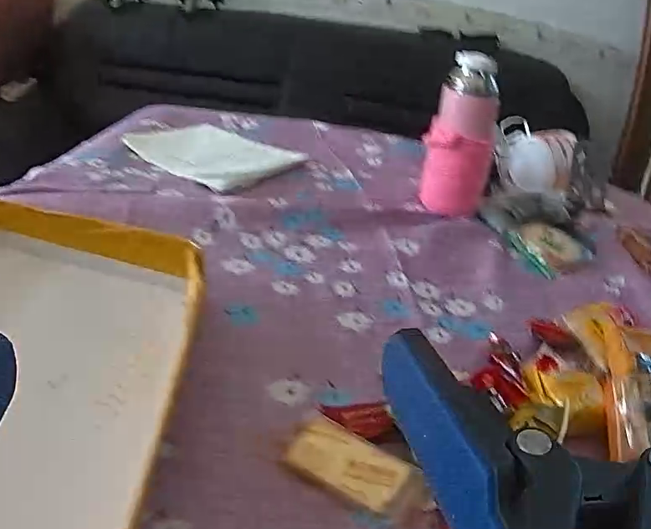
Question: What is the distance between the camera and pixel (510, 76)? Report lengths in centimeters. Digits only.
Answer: 157.5

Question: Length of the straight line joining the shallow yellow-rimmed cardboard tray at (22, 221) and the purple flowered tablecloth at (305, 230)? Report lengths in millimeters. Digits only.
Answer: 263

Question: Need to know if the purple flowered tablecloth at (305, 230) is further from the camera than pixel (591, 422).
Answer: Yes

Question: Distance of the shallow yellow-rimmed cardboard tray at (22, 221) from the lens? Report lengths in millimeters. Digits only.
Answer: 358

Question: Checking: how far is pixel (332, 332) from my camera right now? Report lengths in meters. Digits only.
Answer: 0.388

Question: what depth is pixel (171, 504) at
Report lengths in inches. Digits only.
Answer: 9.3

